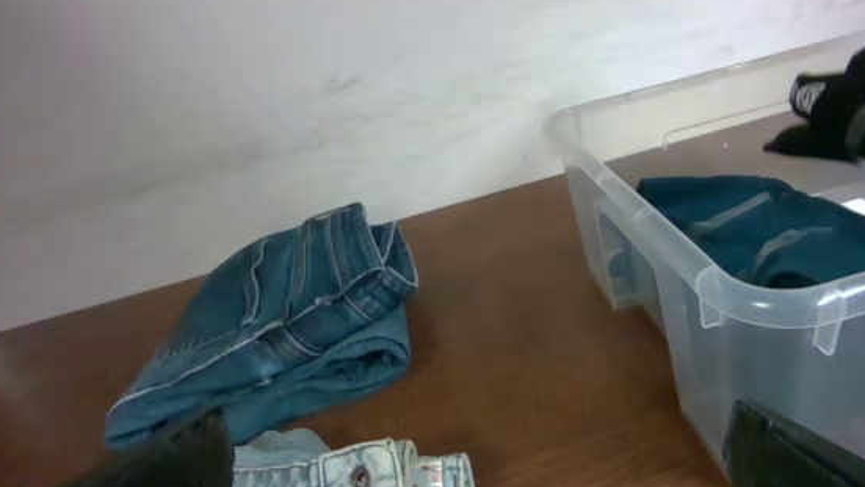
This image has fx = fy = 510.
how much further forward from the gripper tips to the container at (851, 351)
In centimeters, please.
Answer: About 7.8 centimeters, forward only.
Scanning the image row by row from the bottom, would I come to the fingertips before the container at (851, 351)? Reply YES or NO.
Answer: YES.
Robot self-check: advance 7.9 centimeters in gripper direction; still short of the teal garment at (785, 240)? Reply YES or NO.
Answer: YES
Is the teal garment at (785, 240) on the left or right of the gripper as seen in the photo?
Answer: right
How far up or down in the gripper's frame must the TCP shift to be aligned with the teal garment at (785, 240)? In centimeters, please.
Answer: It's 4.6 centimeters down.
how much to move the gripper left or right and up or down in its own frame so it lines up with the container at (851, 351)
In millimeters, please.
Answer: It's 135 millimeters right and 41 millimeters down in the gripper's frame.
